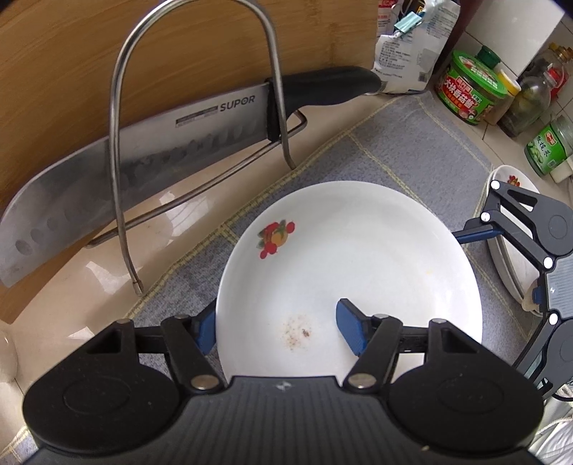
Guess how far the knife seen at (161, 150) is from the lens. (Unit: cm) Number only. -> 11.0
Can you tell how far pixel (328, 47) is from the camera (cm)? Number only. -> 15.8
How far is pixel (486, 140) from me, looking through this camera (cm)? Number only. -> 30.5
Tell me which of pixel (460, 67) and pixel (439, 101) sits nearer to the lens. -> pixel (460, 67)
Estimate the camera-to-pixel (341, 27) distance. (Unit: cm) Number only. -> 15.1
